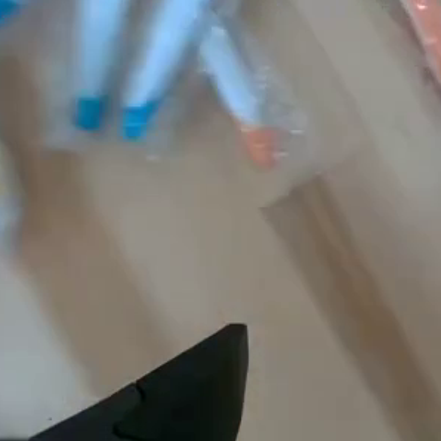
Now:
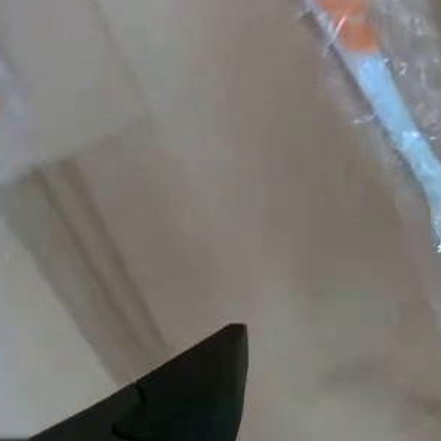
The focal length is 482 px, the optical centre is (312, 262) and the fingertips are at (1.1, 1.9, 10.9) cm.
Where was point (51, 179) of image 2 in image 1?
[307, 193]
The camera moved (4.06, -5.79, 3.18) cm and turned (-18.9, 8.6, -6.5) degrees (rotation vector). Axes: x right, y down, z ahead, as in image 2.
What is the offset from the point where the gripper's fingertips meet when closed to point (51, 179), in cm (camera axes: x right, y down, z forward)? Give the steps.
In image 1: (307, 193)
Lens distortion: small
With the camera's turn undone = (307, 193) rotated by (18.9, -8.6, 6.5) degrees = (248, 9)
Shift in x = 248 − 51 = 197 px
Pixels from centre = 248 − 312 = -64 px
Depth = (focal length × move right − pixels from centre × move ahead) / shift = (482 × 4.06 − (-64) × 3.18) / 197 = (1956.92 − (-203.52)) / 197 = 2160.44 / 197 = 11.0 cm
Right of the camera = (x − centre x) × depth / focal length = (51 − 312) × 11.0 / 482 = -6.0 cm
Down from the camera = (y − centre y) × depth / focal length = (179 − 262) × 11.0 / 482 = -1.9 cm
From the fingertips = (right, down, depth) − fingertips = (-6.0, -1.9, 11.0) − (1.1, 1.9, 10.9) = (-7.1, -3.8, 0.1) cm
Between the fingers? no
